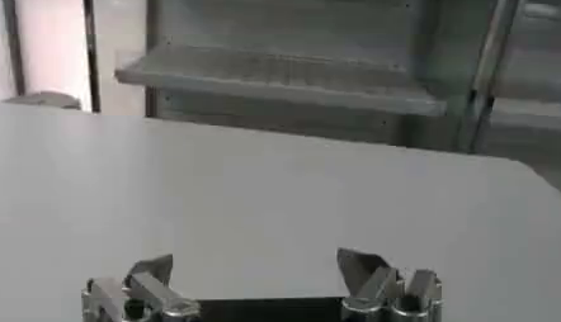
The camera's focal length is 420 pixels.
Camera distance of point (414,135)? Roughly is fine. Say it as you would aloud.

Five feet.

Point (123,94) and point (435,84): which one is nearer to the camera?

Point (435,84).

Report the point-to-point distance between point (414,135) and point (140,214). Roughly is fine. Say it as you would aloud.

Four feet.

